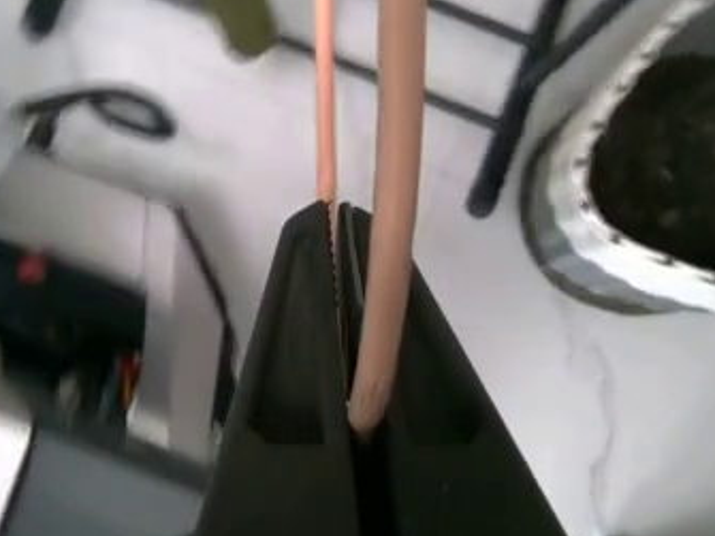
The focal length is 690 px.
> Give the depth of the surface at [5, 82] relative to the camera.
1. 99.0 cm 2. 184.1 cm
1
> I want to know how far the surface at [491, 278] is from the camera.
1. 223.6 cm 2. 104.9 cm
2
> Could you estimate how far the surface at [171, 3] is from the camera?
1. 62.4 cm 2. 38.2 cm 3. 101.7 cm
3
